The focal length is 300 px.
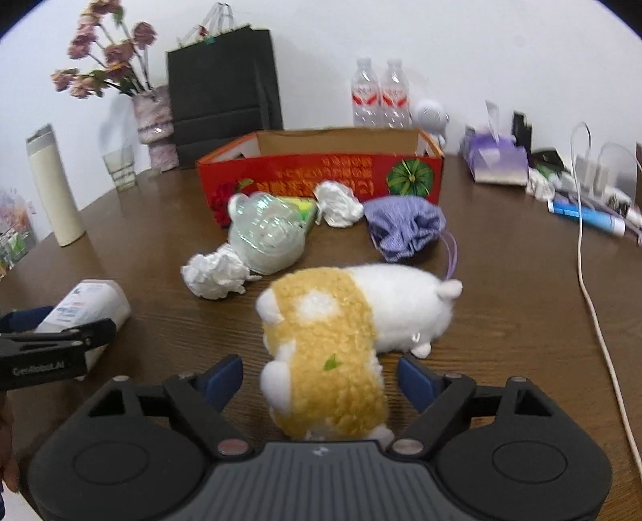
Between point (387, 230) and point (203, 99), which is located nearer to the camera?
point (387, 230)

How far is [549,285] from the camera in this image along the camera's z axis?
22.5 cm

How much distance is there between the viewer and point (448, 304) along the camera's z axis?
0.514 ft

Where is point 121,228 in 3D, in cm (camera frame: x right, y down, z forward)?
(-32.8, -9.9, 40.3)

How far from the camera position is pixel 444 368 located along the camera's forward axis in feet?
0.56

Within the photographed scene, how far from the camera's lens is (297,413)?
10.5cm

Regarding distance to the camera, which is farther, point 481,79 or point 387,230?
point 481,79

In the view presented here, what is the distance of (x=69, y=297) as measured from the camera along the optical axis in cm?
18.9

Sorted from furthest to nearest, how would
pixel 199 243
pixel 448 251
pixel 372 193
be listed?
pixel 372 193
pixel 199 243
pixel 448 251

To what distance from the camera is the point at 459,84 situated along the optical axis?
19.85 inches

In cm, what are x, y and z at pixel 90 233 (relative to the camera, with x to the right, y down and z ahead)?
(-42.3, -10.1, 41.8)

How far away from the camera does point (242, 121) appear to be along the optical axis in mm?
563

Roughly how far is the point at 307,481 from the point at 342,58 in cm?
74.1

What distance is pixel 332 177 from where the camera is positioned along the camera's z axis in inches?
13.80

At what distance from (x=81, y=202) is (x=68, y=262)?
98.2 cm

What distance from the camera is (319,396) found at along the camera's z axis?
0.344ft

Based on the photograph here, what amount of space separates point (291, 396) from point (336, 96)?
2.272 ft

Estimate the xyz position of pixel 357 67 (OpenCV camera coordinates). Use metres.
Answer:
(0.080, -0.499, 0.534)

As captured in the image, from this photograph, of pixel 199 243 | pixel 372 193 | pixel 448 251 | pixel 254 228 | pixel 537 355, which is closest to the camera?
pixel 537 355

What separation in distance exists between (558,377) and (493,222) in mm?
232

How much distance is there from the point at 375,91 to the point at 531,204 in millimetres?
390

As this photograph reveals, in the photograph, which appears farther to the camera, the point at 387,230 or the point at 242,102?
the point at 242,102

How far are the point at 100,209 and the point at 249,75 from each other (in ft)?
1.45
